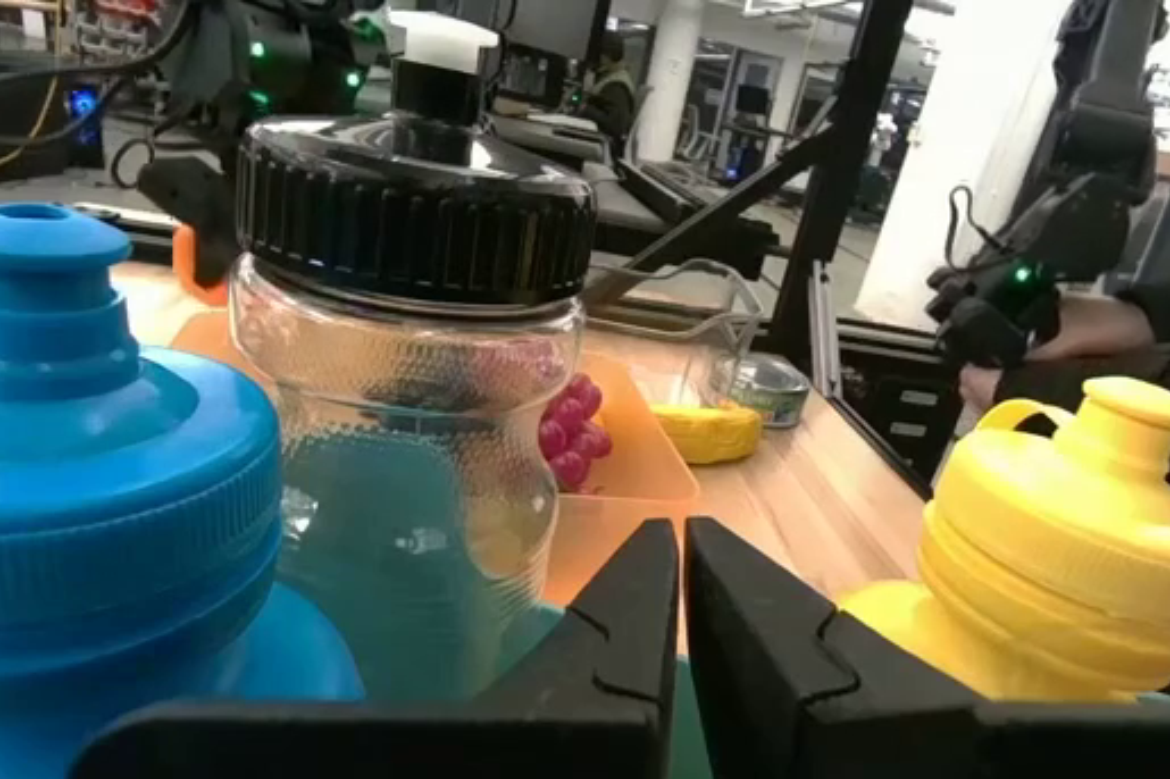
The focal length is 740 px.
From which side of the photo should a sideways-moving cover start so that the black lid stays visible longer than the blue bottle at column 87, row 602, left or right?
left
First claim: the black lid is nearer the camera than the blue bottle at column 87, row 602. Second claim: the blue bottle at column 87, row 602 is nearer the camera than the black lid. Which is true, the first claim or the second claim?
the second claim
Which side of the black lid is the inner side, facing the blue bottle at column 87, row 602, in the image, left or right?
left
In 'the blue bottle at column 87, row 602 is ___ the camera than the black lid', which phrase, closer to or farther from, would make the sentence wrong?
farther from
